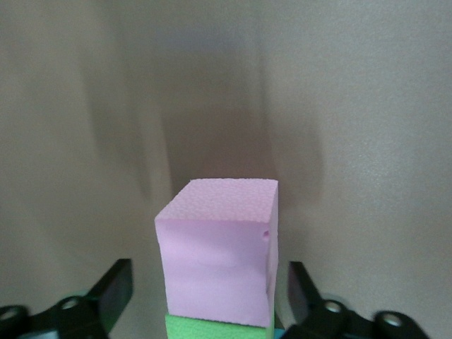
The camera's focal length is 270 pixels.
how far left-right is the green block at pixel (181, 328) relative to the hand
Report lengths in centimetres. Answer: Left: 1.7 cm.
Shift the hand to face the pink block at pixel (217, 229): how much over and up or down (centimetres)? Answer: Right: 0.5 cm, up: 3.7 cm.
I'd like to know the vertical offset, gripper frame, from my fingers' line to the green block at pixel (181, 328). Report lengths in centimetres. Answer: Down: 2.8 cm.
